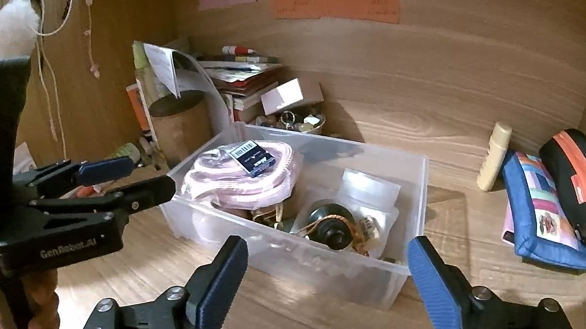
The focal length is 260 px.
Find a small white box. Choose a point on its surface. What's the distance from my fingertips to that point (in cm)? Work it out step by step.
Where the fingertips would meet: pixel (328, 245), depth ≈ 12.9 cm
Small white box: pixel (296, 93), depth ≈ 36.1 cm
Forward = object depth - fingertip depth = 36.1 - 12.9 = 23.2 cm
Right of the fingertips ≈ -4.4 cm
Down from the fingertips ≈ -15.0 cm
Distance = √(forward² + right² + down²) = √(23.2² + (-4.4)² + (-15.0)²) = 28.0 cm
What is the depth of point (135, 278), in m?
0.22
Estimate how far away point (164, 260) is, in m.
0.24
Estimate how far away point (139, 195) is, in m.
0.13
